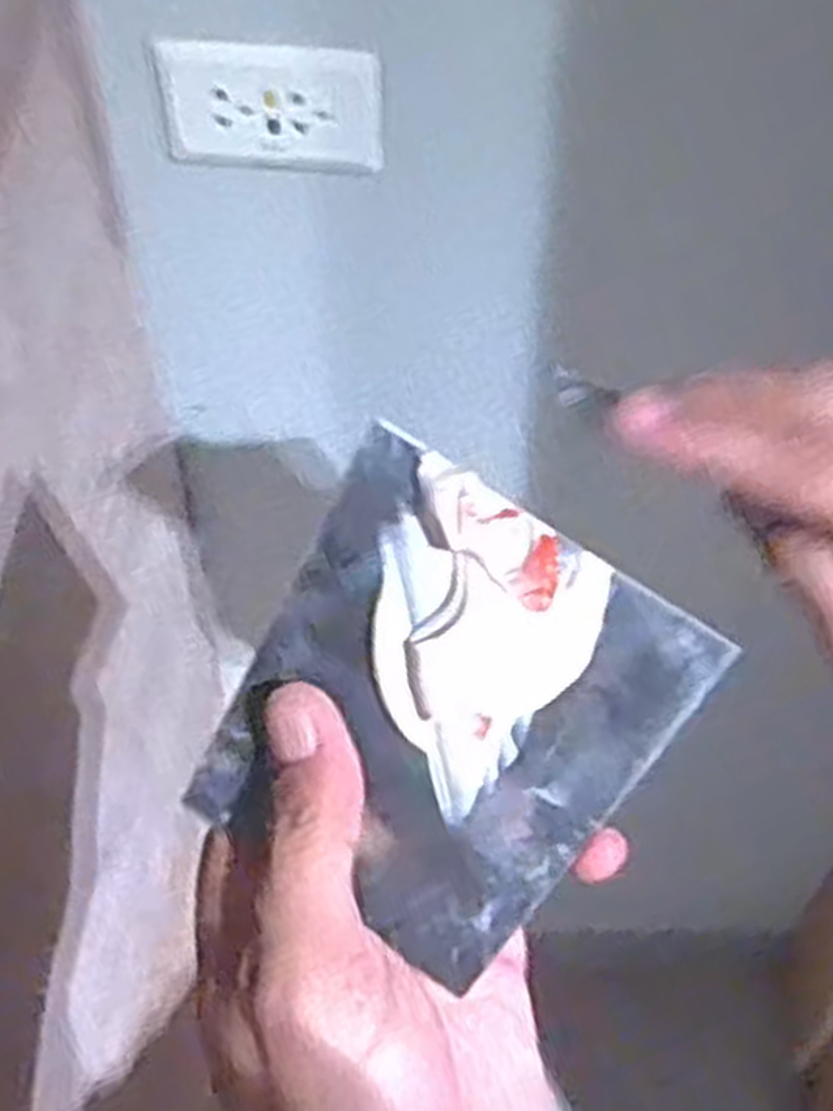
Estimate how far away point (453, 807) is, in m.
0.28
